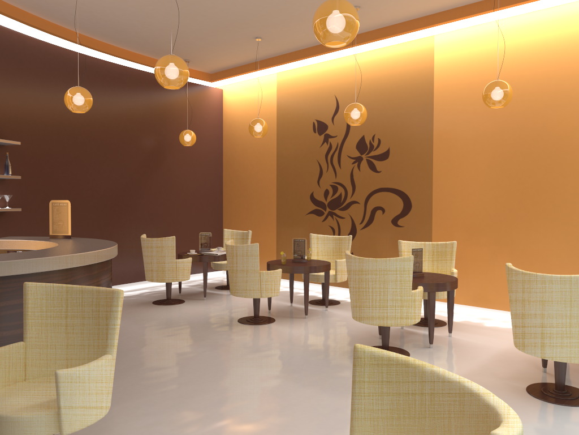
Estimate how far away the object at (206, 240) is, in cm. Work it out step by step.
Opposite edges: (205, 232), (205, 251)
Actual size ≈ 32.3 cm
Size in pixels = 251 - 232 = 19 px
Focal length ≈ 500 px
Depth = focal length · actual size / size in pixels = 500 · 32.3 / 19 = 850.0 cm
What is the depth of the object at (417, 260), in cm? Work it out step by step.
Opposite edges: (417, 248), (417, 276)
Actual size ≈ 31.5 cm
Size in pixels = 276 - 248 = 28 px
Depth = focal length · actual size / size in pixels = 500 · 31.5 / 28 = 562.5 cm
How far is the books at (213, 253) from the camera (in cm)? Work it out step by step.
Opposite edges: (200, 252), (226, 253)
Actual size ≈ 39.9 cm
Size in pixels = √((226 - 200)² + (253 - 252)²) = 26 px
Depth = focal length · actual size / size in pixels = 500 · 39.9 / 26 = 767.3 cm
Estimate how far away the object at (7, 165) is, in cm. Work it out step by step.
Opposite edges: (7, 152), (6, 175)
Actual size ≈ 29.7 cm
Size in pixels = √((7 - 6)² + (175 - 152)²) = 23 px
Depth = focal length · actual size / size in pixels = 500 · 29.7 / 23 = 645.7 cm
